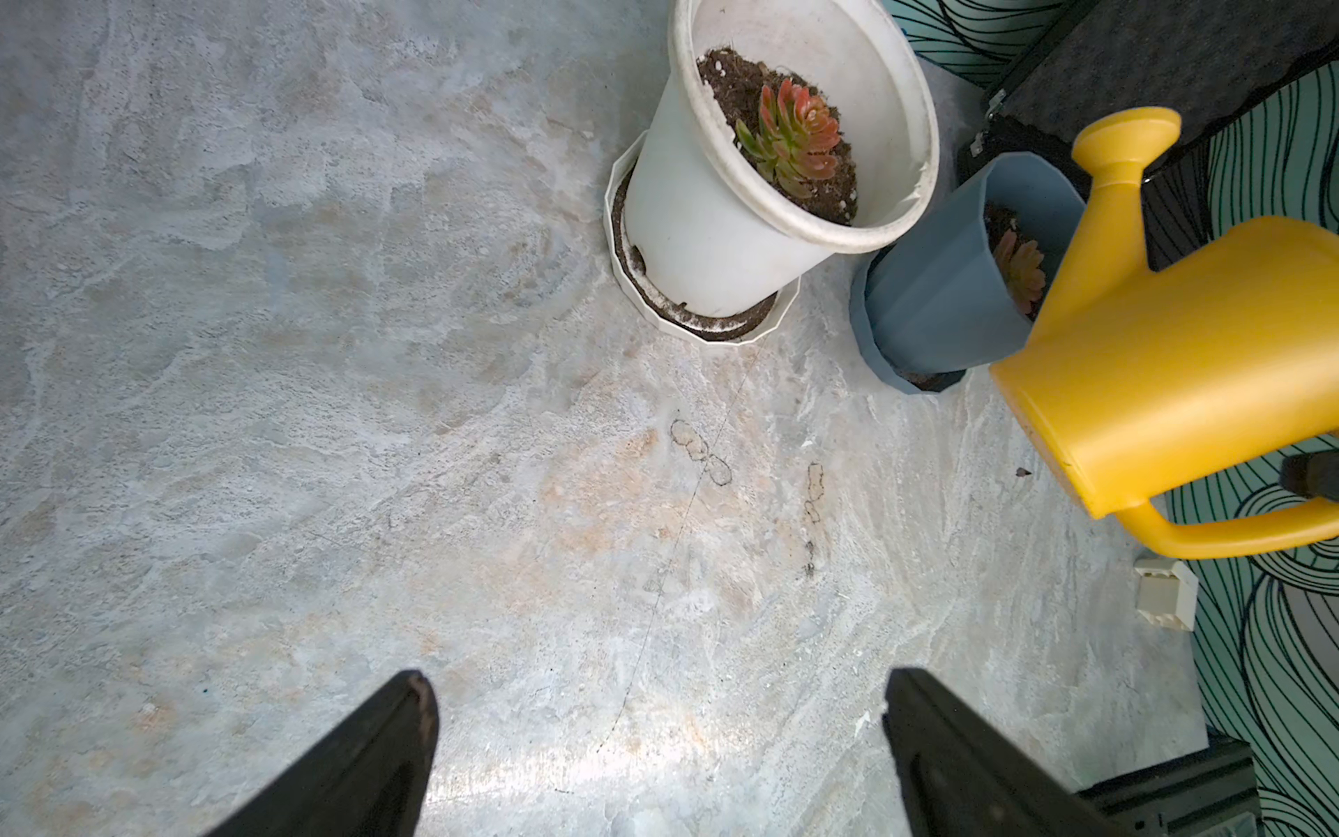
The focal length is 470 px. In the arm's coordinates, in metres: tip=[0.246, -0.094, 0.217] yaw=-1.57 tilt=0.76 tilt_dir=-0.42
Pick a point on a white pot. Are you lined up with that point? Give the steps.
White pot: pixel (722, 239)
Going straight down, the gripper lands at: (536, 584)
Gap right in the image: about 0.080 m
Gap up in the image: about 0.178 m
Image right, in the arm's axes = (cos(yaw), sin(yaw)) = (cos(-1.57), sin(-1.57)) = (0.001, -1.000)
Image up, in the arm's axes = (-sin(yaw), cos(yaw)) = (1.000, 0.001)
Move = gap right * image right + gap up * image up = 0.080 * (0.001, -1.000) + 0.178 * (1.000, 0.001) = (0.178, -0.080) m
Target = tip + move = (0.246, -0.094) + (0.178, -0.080) = (0.424, -0.174) m
Distance to move = sqrt(0.178^2 + (-0.080)^2) = 0.195 m
Lined up (within 0.02 m)? 0.195 >= 0.02, so no
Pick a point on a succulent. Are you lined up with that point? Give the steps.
Succulent: pixel (792, 144)
Going straight down, the gripper lands at: (536, 584)
Gap right in the image: about 0.118 m
Gap up in the image: about 0.235 m
Image right, in the arm's axes = (cos(yaw), sin(yaw)) = (cos(-1.57), sin(-1.57)) = (0.001, -1.000)
Image up, in the arm's axes = (-sin(yaw), cos(yaw)) = (1.000, 0.001)
Move = gap right * image right + gap up * image up = 0.118 * (0.001, -1.000) + 0.235 * (1.000, 0.001) = (0.235, -0.118) m
Target = tip + move = (0.246, -0.094) + (0.235, -0.118) = (0.481, -0.212) m
Distance to move = sqrt(0.235^2 + (-0.118)^2) = 0.263 m
Lined up (within 0.02 m)? 0.263 >= 0.02, so no
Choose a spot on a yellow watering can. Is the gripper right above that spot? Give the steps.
Yellow watering can: pixel (1174, 370)
Going straight down, the gripper lands at: (536, 584)
Gap right in the image: about 0.223 m
Gap up in the image: about 0.089 m
Image right, in the arm's axes = (cos(yaw), sin(yaw)) = (cos(-1.57), sin(-1.57)) = (0.001, -1.000)
Image up, in the arm's axes = (-sin(yaw), cos(yaw)) = (1.000, 0.001)
Move = gap right * image right + gap up * image up = 0.223 * (0.001, -1.000) + 0.089 * (1.000, 0.001) = (0.089, -0.223) m
Target = tip + move = (0.246, -0.094) + (0.089, -0.223) = (0.335, -0.317) m
Distance to move = sqrt(0.089^2 + (-0.223)^2) = 0.240 m
Lined up (within 0.02 m)? 0.240 >= 0.02, so no
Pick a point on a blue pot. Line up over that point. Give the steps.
Blue pot: pixel (936, 318)
Going straight down, the gripper lands at: (536, 584)
Gap right in the image: about 0.277 m
Gap up in the image: about 0.177 m
Image right, in the arm's axes = (cos(yaw), sin(yaw)) = (cos(-1.57), sin(-1.57)) = (0.001, -1.000)
Image up, in the arm's axes = (-sin(yaw), cos(yaw)) = (1.000, 0.001)
Move = gap right * image right + gap up * image up = 0.277 * (0.001, -1.000) + 0.177 * (1.000, 0.001) = (0.177, -0.277) m
Target = tip + move = (0.246, -0.094) + (0.177, -0.277) = (0.423, -0.371) m
Distance to move = sqrt(0.177^2 + (-0.277)^2) = 0.329 m
Lined up before the move (within 0.02 m)? 0.329 >= 0.02, so no
